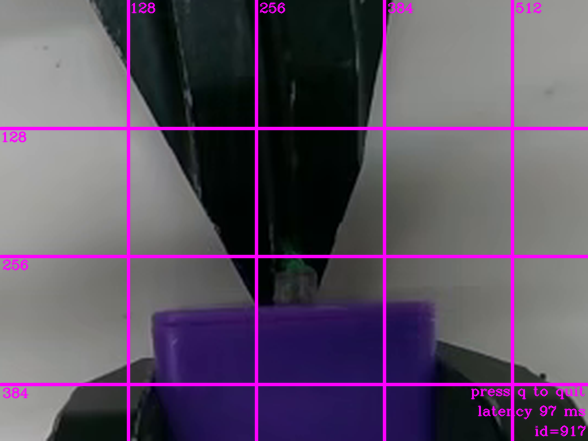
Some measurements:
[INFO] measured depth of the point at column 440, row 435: 8.4 centimeters
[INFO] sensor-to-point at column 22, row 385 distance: 10.7 centimeters
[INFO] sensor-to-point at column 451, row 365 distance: 8.5 centimeters
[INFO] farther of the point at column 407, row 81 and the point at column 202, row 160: the point at column 407, row 81
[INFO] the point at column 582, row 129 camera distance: 12.0 centimeters
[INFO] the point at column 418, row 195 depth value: 11.6 centimeters
